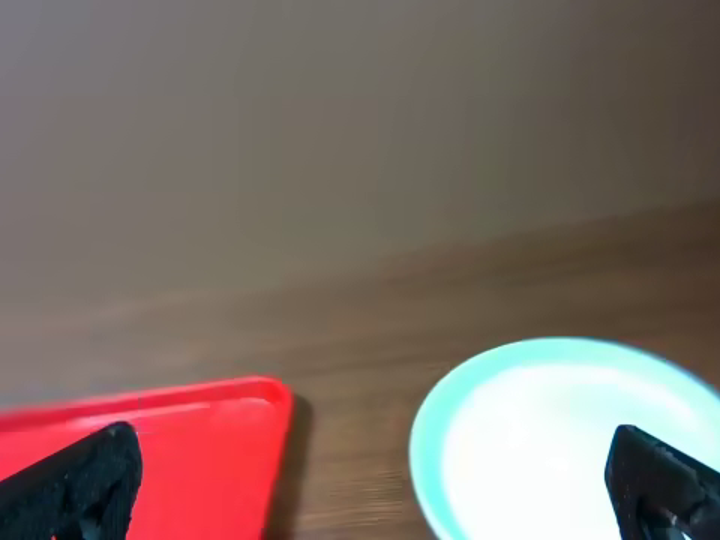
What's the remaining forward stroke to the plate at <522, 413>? 7.4in
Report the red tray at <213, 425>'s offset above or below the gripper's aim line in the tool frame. down 8.2in
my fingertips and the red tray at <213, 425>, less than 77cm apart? yes
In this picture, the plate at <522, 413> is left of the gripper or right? right
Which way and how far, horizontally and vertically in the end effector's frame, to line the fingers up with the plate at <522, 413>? right 3.9in and down 6.1in
